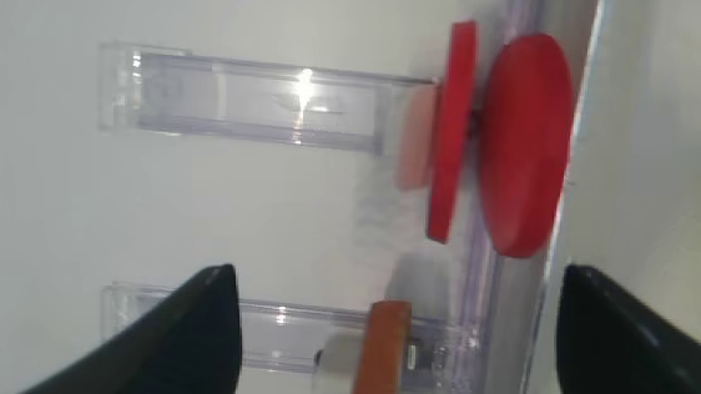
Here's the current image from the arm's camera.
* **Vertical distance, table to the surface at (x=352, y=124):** 0.0 centimeters
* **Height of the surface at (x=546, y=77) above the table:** 6.9 centimeters
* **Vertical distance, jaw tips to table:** 15.3 centimeters
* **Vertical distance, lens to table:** 26.5 centimeters
